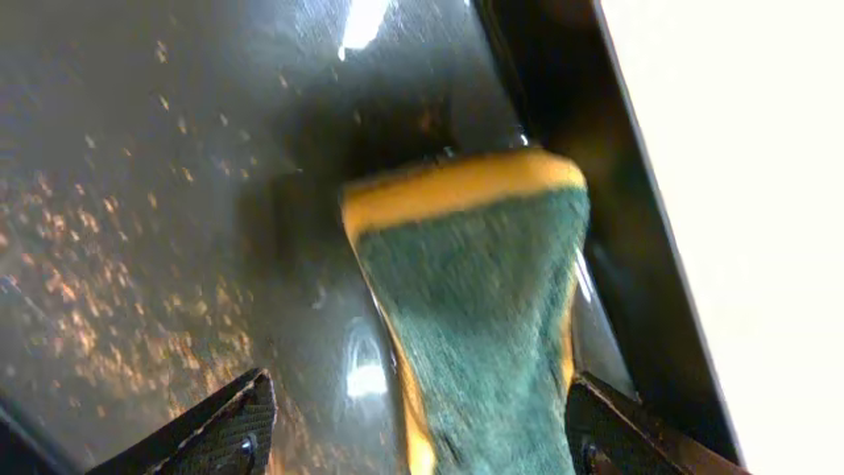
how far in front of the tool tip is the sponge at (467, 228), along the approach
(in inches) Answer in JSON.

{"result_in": 0.3}

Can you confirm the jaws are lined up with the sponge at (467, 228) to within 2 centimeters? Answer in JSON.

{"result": false}

